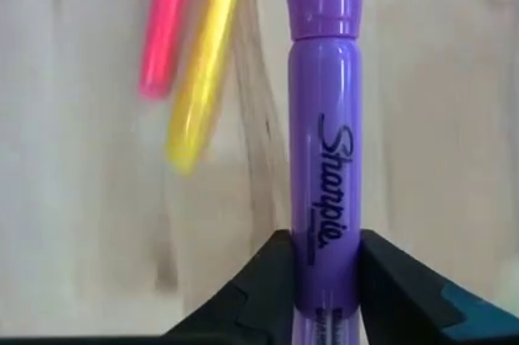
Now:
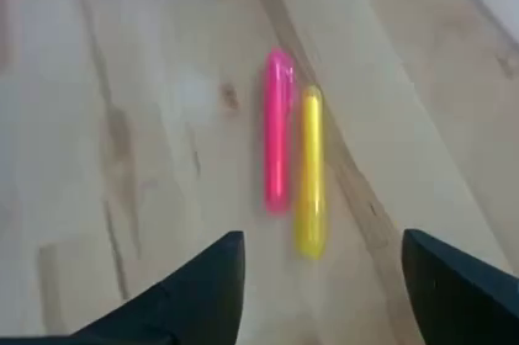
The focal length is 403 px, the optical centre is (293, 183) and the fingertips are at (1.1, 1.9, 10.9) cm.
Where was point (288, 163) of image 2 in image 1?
[178, 44]
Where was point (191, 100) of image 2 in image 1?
out of view
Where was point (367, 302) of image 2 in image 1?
[234, 226]
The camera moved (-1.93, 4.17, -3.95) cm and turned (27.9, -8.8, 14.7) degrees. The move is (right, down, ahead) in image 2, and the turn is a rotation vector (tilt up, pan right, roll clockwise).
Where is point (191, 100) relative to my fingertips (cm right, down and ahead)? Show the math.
In image 1: out of view, so can't triangulate
Estimated depth ≈ 22.7 cm
Right of the camera = (x - centre x) · depth / focal length = (191 - 293) · 22.7 / 403 = -5.7 cm
Down from the camera = (y - centre y) · depth / focal length = (100 - 183) · 22.7 / 403 = -4.7 cm
Offset = (right, down, depth) - fingertips = (-5.7, -4.7, 22.7) - (1.1, 1.9, 10.9) = (-6.8, -6.6, 11.8) cm
If I closed now, would that point be between the fingertips? no
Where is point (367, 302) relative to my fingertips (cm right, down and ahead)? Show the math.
In image 1: (234, 226)
Lens distortion: small
Corrected for the turn = (234, 226) rotated by (-27.9, 8.8, -14.7) degrees = (336, 460)
Disparity in y = 460 - 302 = 158 px
Pixels from centre = 460 - 183 = 277 px
Depth = (focal length · move down - pixels from centre · move ahead) / disparity = (403 · 4.17 - 277 · (-3.95)) / 158 = (1680.51 - (-1094.15)) / 158 = 2774.66 / 158 = 17.6 cm
Right of the camera = (x - centre x) · depth / focal length = (367 - 293) · 17.6 / 403 = 3.2 cm
Down from the camera = (y - centre y) · depth / focal length = (302 - 183) · 17.6 / 403 = 5.2 cm
Offset = (right, down, depth) - fingertips = (3.2, 5.2, 17.6) - (1.1, 1.9, 10.9) = (2.1, 3.3, 6.7) cm
If I closed now, would that point be between the fingertips? no
